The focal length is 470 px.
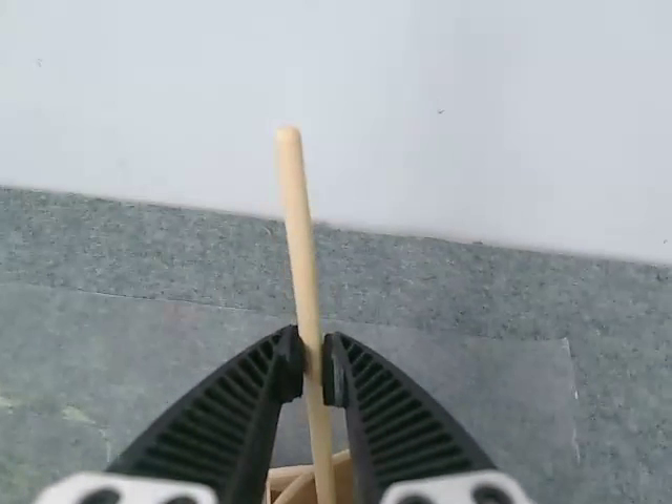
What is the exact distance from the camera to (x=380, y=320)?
0.375 meters

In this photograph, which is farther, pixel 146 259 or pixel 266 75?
pixel 146 259

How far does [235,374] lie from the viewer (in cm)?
10.5

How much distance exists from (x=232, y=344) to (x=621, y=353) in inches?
12.13

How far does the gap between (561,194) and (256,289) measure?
25.7cm

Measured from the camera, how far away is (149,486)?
73 millimetres

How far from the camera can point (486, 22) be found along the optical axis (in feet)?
0.914

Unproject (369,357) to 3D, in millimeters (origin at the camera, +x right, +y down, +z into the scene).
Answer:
(6, 26, 115)

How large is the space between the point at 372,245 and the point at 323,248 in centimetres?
4.3

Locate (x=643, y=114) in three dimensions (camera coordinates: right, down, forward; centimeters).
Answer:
(20.1, -9.3, 32.2)

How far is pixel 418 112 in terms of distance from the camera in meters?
0.330

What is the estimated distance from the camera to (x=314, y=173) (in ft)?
1.250

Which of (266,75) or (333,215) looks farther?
(333,215)

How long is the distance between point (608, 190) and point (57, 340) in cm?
43.1

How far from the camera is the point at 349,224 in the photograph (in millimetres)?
428

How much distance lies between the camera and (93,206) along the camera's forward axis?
16.06 inches

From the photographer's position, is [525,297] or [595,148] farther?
[525,297]

